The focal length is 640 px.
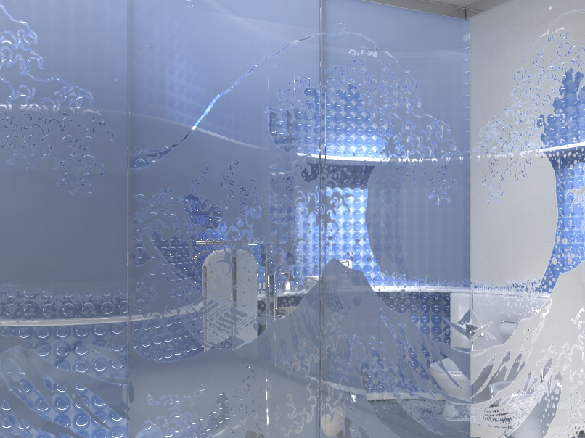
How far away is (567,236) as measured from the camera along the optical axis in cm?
335

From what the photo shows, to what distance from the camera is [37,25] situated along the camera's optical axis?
9.60 feet

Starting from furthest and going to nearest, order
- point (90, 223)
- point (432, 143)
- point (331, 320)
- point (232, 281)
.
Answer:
point (432, 143)
point (331, 320)
point (232, 281)
point (90, 223)

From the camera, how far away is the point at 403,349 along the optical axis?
3.77m

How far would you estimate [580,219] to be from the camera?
10.8 feet

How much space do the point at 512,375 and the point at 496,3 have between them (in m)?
2.14

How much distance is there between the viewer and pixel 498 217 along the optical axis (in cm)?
377

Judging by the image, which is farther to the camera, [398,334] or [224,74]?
[398,334]

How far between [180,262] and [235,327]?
0.45m

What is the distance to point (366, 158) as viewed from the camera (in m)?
3.69

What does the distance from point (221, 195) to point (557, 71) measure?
1.86m

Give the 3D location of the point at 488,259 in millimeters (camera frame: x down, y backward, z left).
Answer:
(239, -3835, -1155)

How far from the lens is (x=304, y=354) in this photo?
3490 millimetres

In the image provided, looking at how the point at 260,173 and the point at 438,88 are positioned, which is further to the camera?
the point at 438,88

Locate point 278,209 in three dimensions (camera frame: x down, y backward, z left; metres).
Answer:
(-0.05, -3.44, 0.08)

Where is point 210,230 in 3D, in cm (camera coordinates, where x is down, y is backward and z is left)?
(6, -326, 42)

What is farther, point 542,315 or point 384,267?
point 384,267

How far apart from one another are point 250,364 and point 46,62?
5.84 ft

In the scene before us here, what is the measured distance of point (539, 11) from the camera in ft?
11.6

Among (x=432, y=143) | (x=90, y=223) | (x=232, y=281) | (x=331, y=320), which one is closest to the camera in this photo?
(x=90, y=223)

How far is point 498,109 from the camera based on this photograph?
3.80 metres

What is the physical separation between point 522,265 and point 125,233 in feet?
7.07

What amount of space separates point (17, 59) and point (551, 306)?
2911mm
